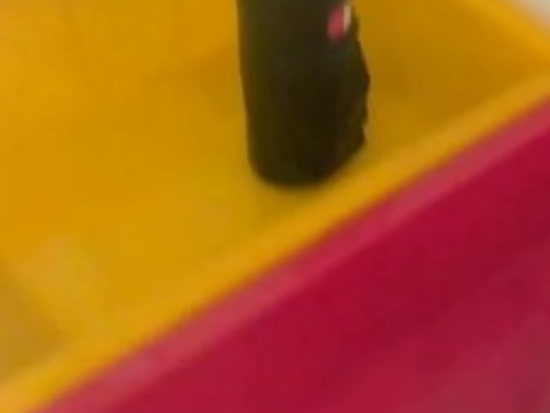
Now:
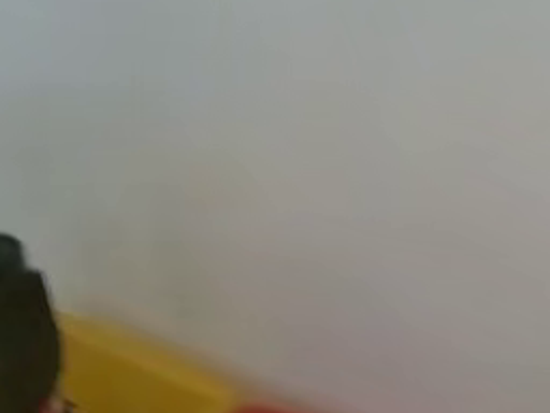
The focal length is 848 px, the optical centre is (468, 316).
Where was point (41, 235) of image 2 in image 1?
out of view
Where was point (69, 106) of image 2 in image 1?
out of view
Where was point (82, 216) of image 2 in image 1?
out of view
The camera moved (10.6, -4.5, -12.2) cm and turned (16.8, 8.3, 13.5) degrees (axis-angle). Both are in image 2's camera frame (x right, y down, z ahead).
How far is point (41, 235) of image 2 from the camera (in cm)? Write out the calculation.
In image 1: out of view, so can't triangulate
Depth by eye ≈ 55.3 cm
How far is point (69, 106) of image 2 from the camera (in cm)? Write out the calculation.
In image 1: out of view, so can't triangulate
Depth by eye ≈ 47.9 cm
